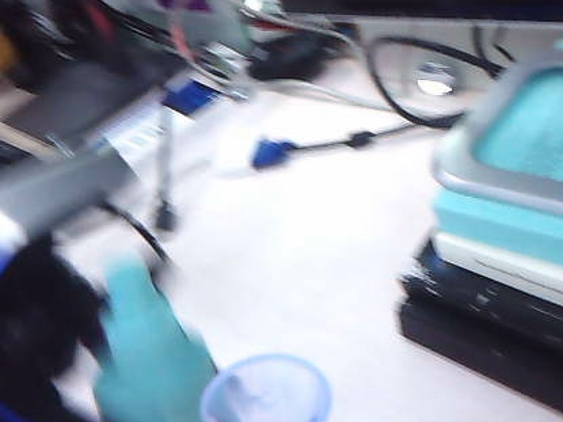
Report the depth value at the spot at x=338, y=94. In millimetres, please. A rough figure will do. Format: JSON
=> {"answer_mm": 675}
is the camera less than 900 millimetres away from the spot at x=377, y=238
Format: JSON
=> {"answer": true}
Measure the spot at x=506, y=88 to the spot at x=407, y=399, straight line. In millimetres, please. A rough figure will do. Format: JSON
=> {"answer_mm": 213}
the depth at the spot at x=506, y=88 (millimetres)? A rough figure will do. Format: JSON
=> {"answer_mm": 402}
Which is the far one, the spot at x=335, y=30 or the spot at x=394, y=6? Format: JSON
=> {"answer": "spot at x=335, y=30"}
